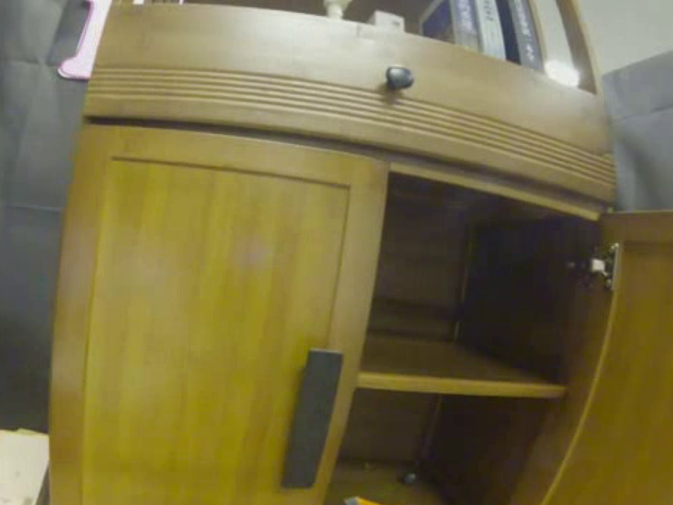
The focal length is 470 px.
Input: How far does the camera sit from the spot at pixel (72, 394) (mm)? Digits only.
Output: 361
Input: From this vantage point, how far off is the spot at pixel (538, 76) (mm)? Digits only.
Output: 479
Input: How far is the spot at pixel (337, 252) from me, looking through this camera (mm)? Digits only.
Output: 419
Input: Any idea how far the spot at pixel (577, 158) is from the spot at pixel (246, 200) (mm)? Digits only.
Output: 384
